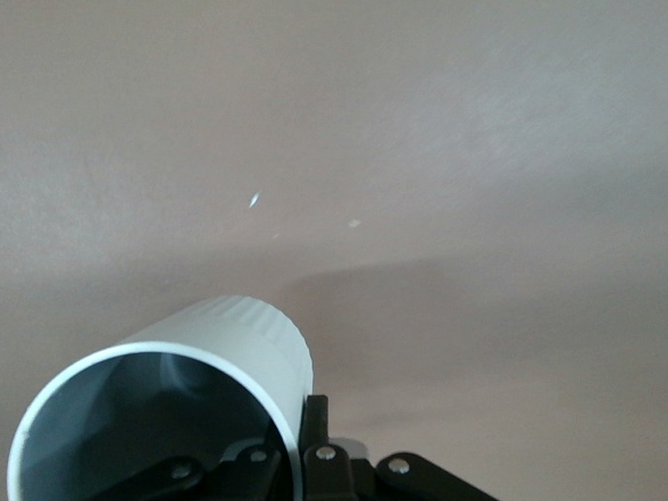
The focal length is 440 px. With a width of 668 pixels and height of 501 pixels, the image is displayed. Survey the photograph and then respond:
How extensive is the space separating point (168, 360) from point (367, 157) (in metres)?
0.158

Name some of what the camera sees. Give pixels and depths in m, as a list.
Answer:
- cup (165,423): 0.193 m

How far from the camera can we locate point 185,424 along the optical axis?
0.653 ft

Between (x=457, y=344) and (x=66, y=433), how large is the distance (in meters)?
0.217

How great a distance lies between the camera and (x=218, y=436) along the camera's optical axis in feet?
0.665

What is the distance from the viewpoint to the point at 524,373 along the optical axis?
0.928 ft

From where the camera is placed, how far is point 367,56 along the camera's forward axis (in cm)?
25.8

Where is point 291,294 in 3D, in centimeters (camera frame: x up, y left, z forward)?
(-2.8, 2.7, 27.7)

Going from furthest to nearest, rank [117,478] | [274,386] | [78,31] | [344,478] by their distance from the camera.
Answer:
[78,31] → [117,478] → [274,386] → [344,478]

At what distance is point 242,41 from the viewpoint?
25.7cm

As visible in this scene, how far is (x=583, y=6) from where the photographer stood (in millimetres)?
253

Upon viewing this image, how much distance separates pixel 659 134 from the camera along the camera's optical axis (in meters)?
0.262

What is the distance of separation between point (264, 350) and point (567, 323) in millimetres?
213

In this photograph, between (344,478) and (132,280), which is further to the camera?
(132,280)

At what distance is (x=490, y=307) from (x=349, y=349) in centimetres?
9.3

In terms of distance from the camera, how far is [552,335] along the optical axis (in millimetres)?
279

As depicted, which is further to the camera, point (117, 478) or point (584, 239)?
point (584, 239)

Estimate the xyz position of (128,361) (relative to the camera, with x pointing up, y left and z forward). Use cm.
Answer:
(-4.7, 8.7, 18.3)
